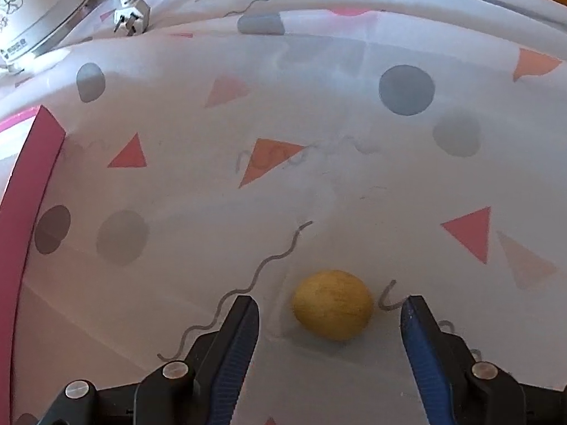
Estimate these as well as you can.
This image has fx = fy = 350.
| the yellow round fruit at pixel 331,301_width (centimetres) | 3 |
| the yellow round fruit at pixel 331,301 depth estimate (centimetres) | 12 |
